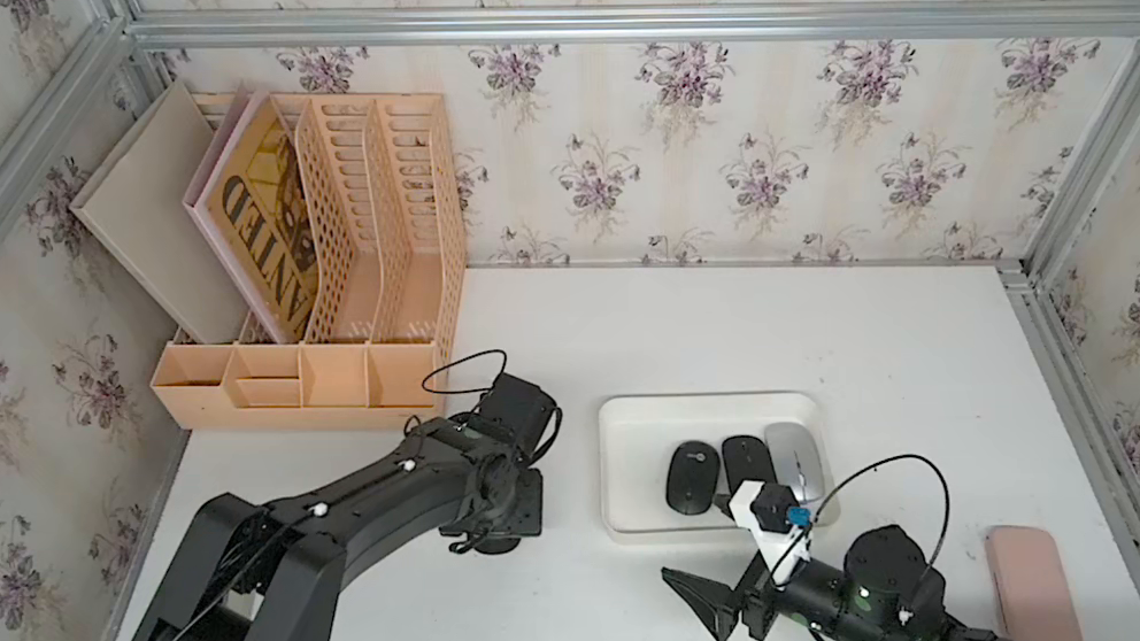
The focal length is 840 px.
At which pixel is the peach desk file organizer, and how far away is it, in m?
(301, 257), 1.066 m
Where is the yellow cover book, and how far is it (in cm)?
(255, 205), 96.6 cm
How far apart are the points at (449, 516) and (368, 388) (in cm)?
41.9
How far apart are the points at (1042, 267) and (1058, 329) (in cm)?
9.7
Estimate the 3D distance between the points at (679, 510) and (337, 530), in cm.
52.5
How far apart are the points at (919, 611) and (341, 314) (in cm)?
84.6
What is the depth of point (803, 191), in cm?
118.2
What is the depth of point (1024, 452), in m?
1.041
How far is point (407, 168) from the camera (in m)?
1.148
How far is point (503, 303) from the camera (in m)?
1.214
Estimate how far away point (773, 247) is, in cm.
125.1
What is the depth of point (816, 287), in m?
1.249
